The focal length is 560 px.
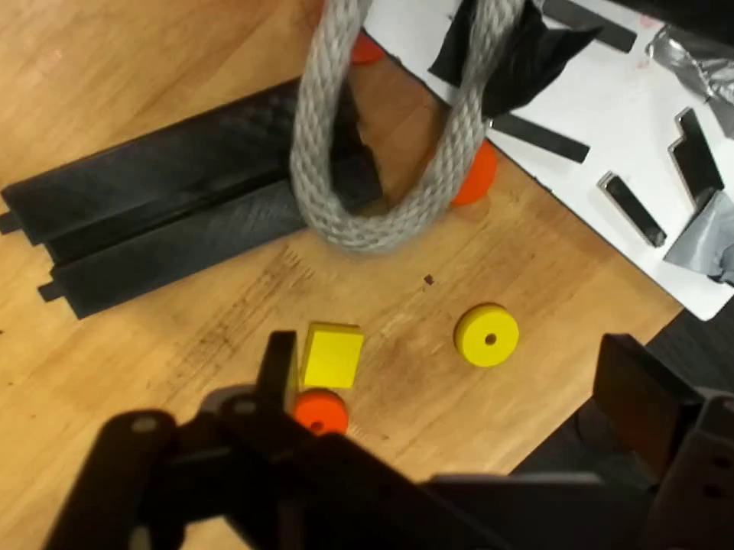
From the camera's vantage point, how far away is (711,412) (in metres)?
0.12

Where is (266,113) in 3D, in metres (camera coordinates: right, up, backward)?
(-0.043, 0.069, -0.237)

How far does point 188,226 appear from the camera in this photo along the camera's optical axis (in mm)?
244

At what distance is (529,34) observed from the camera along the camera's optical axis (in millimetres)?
215

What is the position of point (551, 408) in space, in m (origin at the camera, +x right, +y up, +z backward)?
(0.118, -0.086, -0.365)

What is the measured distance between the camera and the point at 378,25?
0.24m

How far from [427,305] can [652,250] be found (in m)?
0.14

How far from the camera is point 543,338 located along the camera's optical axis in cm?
34.3

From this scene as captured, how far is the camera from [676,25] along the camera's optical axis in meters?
0.26

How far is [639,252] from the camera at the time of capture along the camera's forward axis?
32.9 cm

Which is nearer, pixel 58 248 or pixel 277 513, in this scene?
pixel 277 513

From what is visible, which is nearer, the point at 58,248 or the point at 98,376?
the point at 58,248

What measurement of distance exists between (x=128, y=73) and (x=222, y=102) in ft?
0.13

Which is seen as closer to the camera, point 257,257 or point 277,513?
point 277,513

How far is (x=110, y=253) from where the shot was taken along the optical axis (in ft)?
0.78

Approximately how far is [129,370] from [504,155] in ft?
0.70

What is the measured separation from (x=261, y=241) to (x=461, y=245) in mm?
111
